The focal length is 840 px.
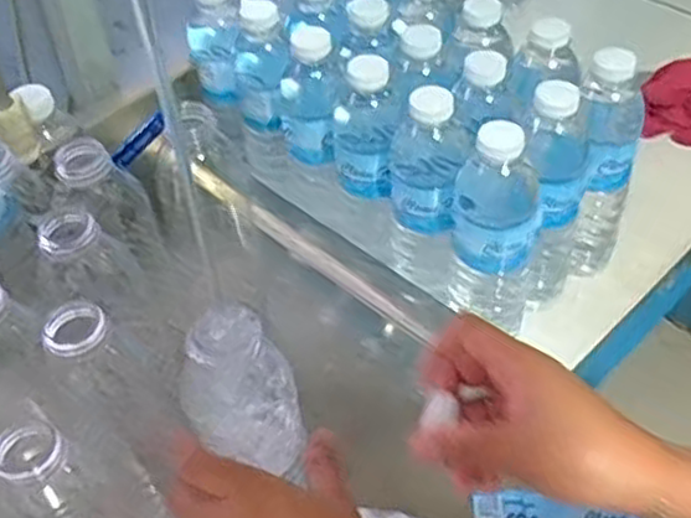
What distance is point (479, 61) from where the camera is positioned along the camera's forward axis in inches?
24.24

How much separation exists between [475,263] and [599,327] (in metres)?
0.18

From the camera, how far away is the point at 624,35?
1056 millimetres

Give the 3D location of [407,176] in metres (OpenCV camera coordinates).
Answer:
(0.047, -0.063, 0.635)

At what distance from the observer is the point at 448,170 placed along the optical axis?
2.014 ft

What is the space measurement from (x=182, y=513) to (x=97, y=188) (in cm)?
20.6

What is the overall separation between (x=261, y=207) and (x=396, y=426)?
24.8 centimetres

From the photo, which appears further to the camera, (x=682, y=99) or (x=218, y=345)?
(x=682, y=99)

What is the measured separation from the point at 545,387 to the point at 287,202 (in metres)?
0.41

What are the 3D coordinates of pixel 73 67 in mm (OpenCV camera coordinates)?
(-229, -161, 709)

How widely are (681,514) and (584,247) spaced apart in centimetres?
35.7

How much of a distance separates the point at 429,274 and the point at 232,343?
31.8 cm

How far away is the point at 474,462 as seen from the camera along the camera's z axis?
401mm

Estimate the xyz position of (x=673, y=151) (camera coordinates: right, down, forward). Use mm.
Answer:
(330, -108, 841)

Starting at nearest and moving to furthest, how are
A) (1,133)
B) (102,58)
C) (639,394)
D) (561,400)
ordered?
1. (561,400)
2. (1,133)
3. (102,58)
4. (639,394)

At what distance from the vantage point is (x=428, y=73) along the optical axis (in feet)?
2.18

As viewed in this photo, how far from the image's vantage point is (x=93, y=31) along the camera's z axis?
70.9 cm

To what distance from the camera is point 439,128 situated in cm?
60.1

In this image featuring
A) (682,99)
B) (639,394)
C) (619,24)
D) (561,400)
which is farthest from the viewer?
(639,394)

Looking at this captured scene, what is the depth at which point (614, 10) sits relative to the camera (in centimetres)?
104.9

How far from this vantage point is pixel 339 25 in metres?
0.73

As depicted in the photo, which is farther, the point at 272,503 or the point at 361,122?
the point at 361,122

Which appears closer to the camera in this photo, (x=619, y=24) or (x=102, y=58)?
(x=102, y=58)
